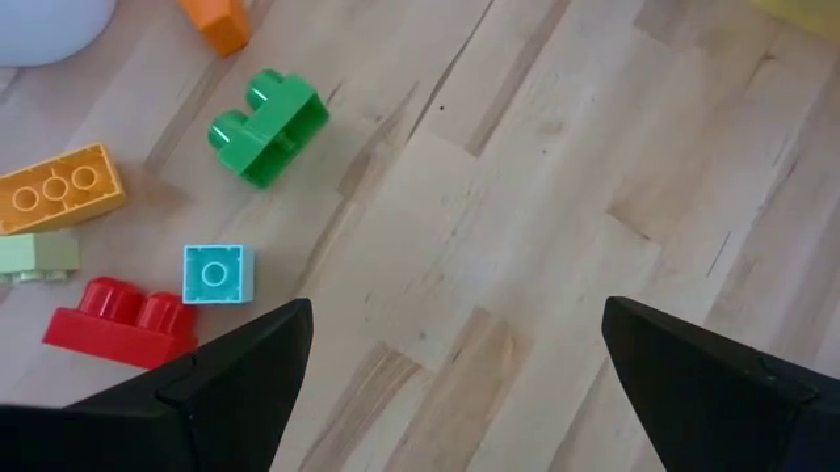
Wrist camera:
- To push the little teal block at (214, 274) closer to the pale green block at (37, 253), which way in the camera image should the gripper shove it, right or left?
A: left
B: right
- A: left
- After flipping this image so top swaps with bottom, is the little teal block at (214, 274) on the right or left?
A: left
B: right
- A: left
